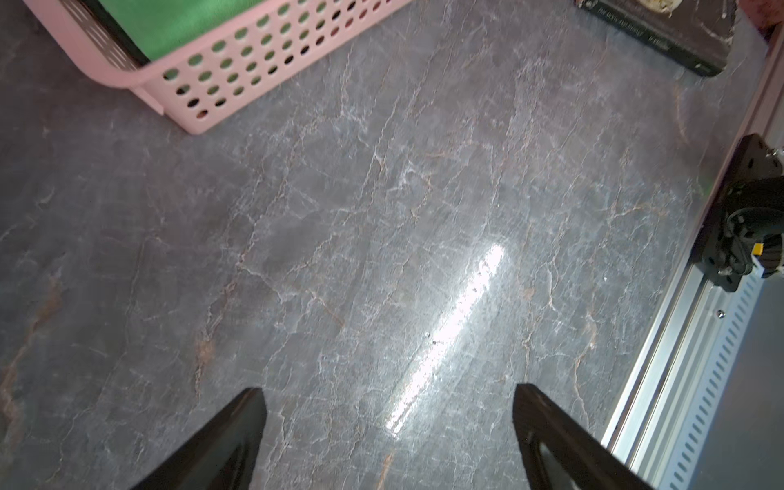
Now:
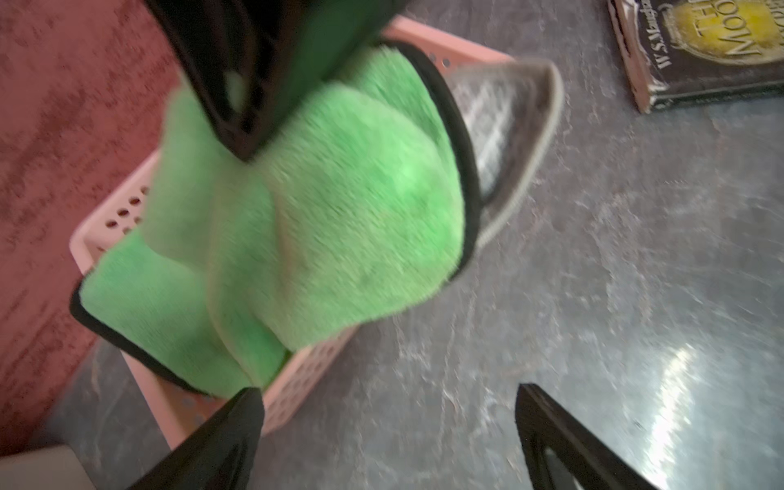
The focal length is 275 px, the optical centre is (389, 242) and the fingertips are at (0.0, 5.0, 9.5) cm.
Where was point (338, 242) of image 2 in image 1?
out of view
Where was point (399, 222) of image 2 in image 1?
out of view
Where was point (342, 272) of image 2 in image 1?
out of view
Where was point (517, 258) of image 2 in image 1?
[460, 72]
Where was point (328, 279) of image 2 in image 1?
out of view
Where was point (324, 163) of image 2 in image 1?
out of view
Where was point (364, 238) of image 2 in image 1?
out of view
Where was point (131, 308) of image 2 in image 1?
out of view
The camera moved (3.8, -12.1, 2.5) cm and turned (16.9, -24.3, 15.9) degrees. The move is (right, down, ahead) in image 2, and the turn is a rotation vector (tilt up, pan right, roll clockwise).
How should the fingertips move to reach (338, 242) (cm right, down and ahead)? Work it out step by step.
Same point in image 1: out of view, so can't triangulate
Depth ≈ 10.2 cm
Right of the camera = (x - centre x) × depth / focal length = (338 - 389) × 10.2 / 275 = -1.9 cm
Down from the camera = (y - centre y) × depth / focal length = (242 - 242) × 10.2 / 275 = 0.0 cm
From the fingertips = (right, down, depth) - fingertips = (-1.9, 0.0, 10.2) - (0.0, 5.0, 9.5) = (-1.9, -5.0, 0.7) cm
Between the fingers? no
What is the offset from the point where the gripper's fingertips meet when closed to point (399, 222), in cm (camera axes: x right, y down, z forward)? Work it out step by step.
Same point in image 1: out of view, so can't triangulate
Depth ≈ 10.0 cm
Right of the camera = (x - centre x) × depth / focal length = (399 - 389) × 10.0 / 275 = 0.4 cm
Down from the camera = (y - centre y) × depth / focal length = (222 - 242) × 10.0 / 275 = -0.7 cm
From the fingertips = (right, down, depth) - fingertips = (0.4, -0.7, 10.0) - (0.0, 5.0, 9.5) = (0.4, -5.7, 0.5) cm
Between the fingers? no
